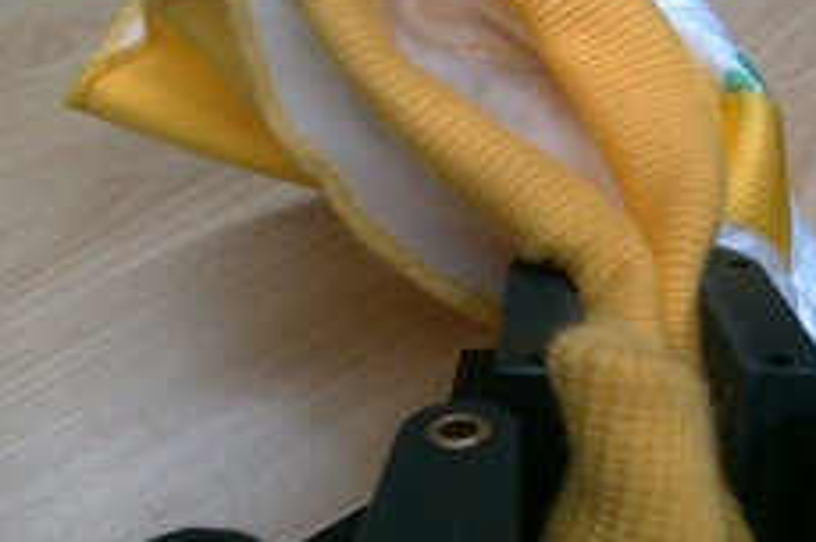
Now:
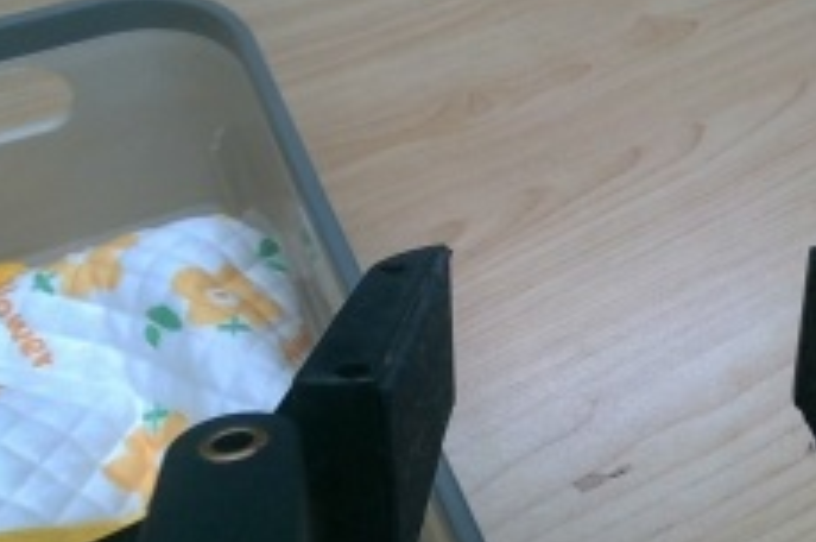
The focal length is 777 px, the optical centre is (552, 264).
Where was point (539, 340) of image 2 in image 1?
[88, 421]
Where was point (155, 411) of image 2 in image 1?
out of view
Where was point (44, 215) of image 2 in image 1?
out of view
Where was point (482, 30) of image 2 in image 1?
out of view
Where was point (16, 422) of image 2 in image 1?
out of view
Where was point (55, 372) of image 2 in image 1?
out of view
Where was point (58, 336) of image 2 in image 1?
out of view
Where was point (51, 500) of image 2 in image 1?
out of view
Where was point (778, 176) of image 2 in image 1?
hidden
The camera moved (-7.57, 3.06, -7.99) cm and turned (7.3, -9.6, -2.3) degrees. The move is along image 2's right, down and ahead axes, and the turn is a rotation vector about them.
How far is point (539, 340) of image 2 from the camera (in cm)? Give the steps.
In image 1: (88, 421)
Lens distortion: small
With the camera's turn undone = (88, 421) rotated by (-7.3, 9.6, 2.3) degrees = (231, 494)
Disparity in x = 231 - 539 = -308 px
Pixels from centre = 231 - 552 = -321 px
Depth = (focal length * move right - pixels from centre * move ahead) / disparity = (777 * (-7.57) - (-321) * (-7.99)) / (-308) = (-5881.89 - 2564.79) / (-308) = -8446.68 / (-308) = 27.4 cm
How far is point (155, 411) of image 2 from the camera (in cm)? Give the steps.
In image 1: out of view, so can't triangulate
Depth ~ 21.6 cm
